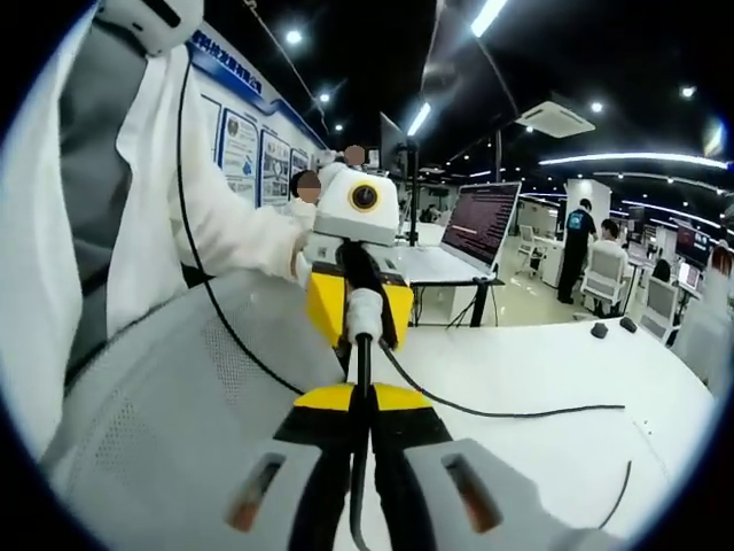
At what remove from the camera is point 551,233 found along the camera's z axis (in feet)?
14.277

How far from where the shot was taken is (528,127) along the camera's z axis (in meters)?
2.713

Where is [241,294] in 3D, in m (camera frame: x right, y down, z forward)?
(-0.146, 0.019, 0.257)

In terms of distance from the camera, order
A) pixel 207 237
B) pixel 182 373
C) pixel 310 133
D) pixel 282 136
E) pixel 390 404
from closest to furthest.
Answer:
pixel 390 404, pixel 182 373, pixel 207 237, pixel 282 136, pixel 310 133

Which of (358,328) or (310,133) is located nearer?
(358,328)

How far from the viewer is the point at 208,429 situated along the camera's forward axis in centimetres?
15.5

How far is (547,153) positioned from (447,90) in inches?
200.16

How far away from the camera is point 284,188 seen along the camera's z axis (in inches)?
121.64

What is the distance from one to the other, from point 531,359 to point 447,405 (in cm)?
27.0

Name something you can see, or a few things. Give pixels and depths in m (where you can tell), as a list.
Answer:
- black cable (360, 365)
- gland (362, 313): 0.132 m

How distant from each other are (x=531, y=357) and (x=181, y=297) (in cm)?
64.5

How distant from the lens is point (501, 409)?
32.0 centimetres

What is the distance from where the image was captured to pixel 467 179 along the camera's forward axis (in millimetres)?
4569

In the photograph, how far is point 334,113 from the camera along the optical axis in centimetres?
375.6

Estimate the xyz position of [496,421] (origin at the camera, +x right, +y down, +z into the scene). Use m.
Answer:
(0.206, 0.229, 0.296)

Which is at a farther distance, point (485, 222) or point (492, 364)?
point (485, 222)

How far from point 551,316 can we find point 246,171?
3729 millimetres

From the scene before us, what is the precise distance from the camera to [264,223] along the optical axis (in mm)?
309
